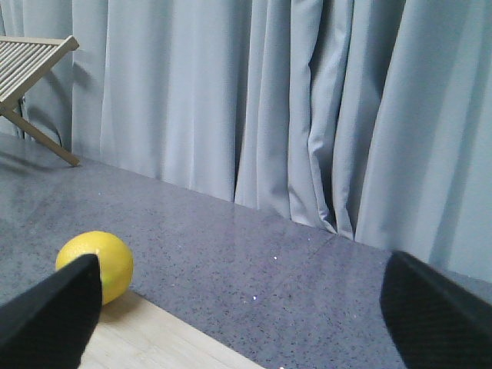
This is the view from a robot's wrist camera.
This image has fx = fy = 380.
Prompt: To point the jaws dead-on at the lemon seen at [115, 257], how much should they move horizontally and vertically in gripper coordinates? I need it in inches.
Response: left 4.4 / down 4.3

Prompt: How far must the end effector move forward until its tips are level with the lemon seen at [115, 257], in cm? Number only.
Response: 18.4

